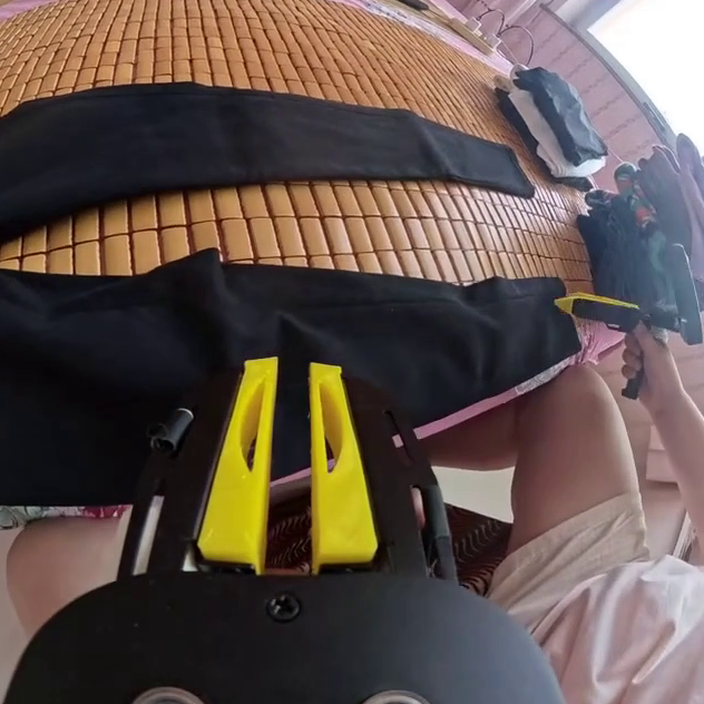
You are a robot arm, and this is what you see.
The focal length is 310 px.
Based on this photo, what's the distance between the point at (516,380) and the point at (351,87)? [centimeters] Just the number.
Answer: 49.2
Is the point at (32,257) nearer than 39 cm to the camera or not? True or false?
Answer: True
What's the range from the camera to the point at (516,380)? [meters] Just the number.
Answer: 0.388
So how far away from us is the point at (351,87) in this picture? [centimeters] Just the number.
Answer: 39.5
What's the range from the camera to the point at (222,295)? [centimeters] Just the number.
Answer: 21.9
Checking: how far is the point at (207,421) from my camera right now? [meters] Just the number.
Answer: 0.085
